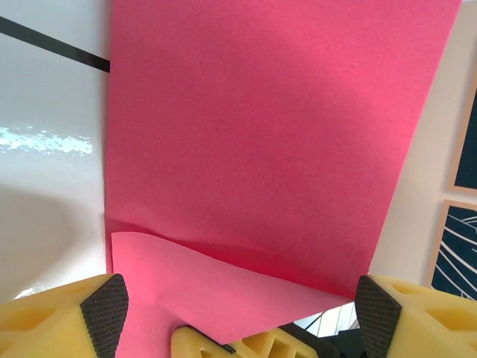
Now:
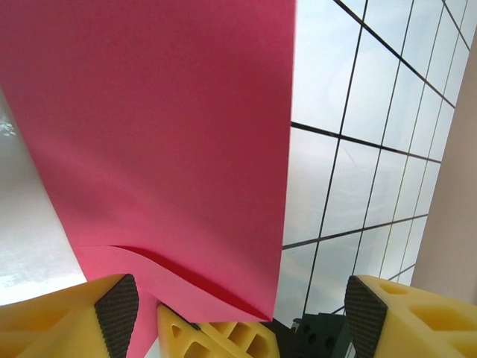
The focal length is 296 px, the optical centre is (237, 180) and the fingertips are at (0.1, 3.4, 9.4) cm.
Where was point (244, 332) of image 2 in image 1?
[282, 351]
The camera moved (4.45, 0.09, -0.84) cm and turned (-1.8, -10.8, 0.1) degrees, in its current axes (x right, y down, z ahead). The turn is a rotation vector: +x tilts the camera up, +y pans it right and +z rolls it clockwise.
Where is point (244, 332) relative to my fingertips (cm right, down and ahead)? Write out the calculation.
Same point in image 1: (282, 351)
Lens distortion: small
Corrected for the turn = (282, 351) rotated by (1.8, 10.8, -0.1) degrees = (340, 346)
Parallax in x = 340 - 244 = 96 px
Pixels from centre = 340 - 237 = 103 px
Depth = (focal length · move right - pixels from centre · move ahead) / parallax = (296 · 4.45 - 103 · (-0.84)) / 96 = (1317.2 - (-86.52)) / 96 = 1403.72 / 96 = 14.6 cm
Right of the camera = (x - centre x) · depth / focal length = (244 - 237) · 14.6 / 296 = 0.3 cm
Down from the camera = (y - centre y) · depth / focal length = (332 - 180) · 14.6 / 296 = 7.5 cm
From the fingertips = (right, down, depth) - fingertips = (0.3, 7.5, 14.6) - (0.1, 3.4, 9.4) = (0.2, 4.1, 5.2) cm
Between the fingers? no
